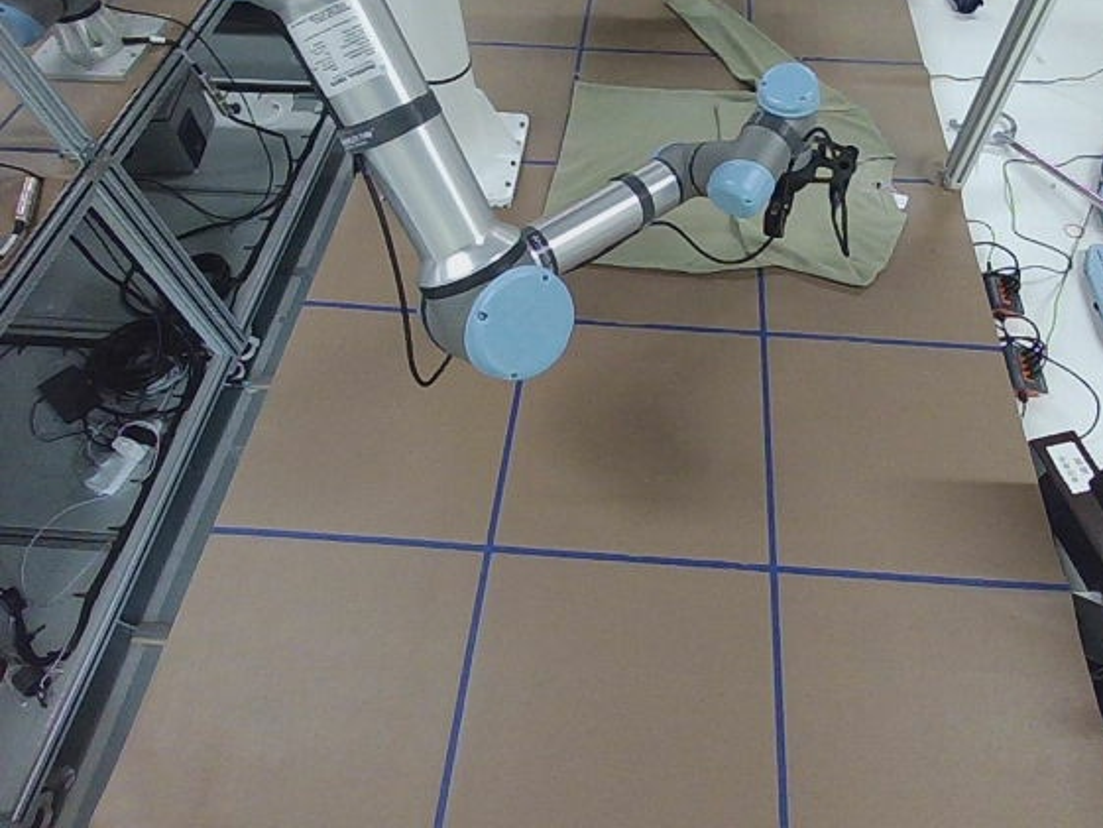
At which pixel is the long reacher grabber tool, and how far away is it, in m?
(1007, 128), 1.688 m
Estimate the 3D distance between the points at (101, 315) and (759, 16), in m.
2.043
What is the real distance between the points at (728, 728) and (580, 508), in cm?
34.4
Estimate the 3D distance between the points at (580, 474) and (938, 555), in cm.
51.9
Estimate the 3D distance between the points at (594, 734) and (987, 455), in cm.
69.7
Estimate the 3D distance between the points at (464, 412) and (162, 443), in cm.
118.3
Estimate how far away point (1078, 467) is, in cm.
112.8
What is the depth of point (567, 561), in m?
1.009
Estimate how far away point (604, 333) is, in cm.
122.9
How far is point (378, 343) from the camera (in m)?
1.222
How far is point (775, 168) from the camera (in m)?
0.911
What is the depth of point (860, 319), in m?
1.252
